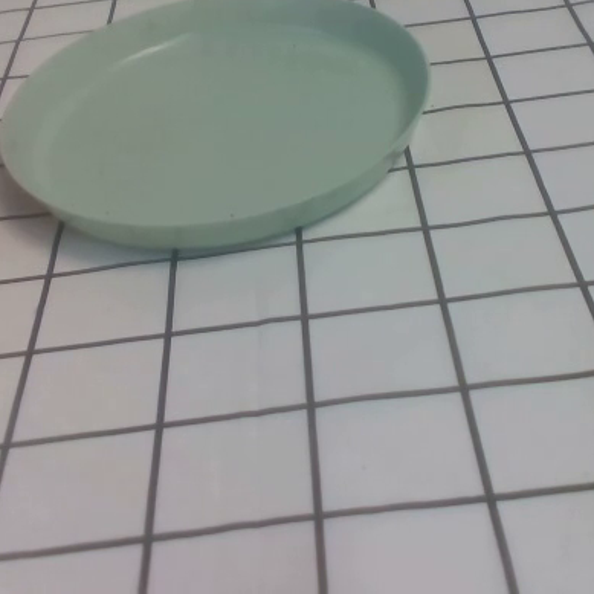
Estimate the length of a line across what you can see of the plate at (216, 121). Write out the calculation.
Real size ≈ 18.6 cm
Edges: (3, 157), (428, 86)
Size in the image = √((428 − 3)² + (157 − 86)²) = 431 px
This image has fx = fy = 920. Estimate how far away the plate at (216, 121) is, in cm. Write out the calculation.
Depth = focal length × real size / size in the image = 920 × 18.6 / 431 = 39.7 cm
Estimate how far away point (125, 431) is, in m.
0.305
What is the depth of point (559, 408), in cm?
29.6
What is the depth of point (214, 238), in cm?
35.5
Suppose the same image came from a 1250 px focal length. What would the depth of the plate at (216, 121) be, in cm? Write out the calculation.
Depth = focal length × real size / size in the image = 1250 × 18.6 / 431 = 53.9 cm
